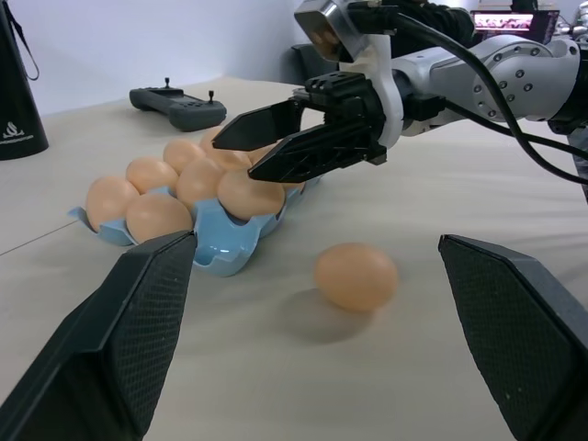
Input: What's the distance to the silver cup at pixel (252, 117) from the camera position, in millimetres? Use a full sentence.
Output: There isn't a silver cup in this view.
